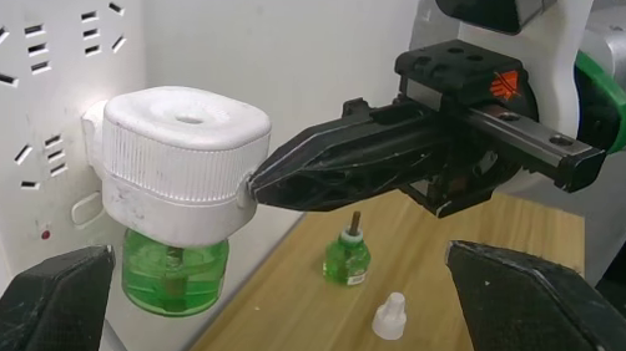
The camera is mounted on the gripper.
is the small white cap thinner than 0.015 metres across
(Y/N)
N.
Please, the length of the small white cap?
0.044 metres.
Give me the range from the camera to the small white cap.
0.432 metres.
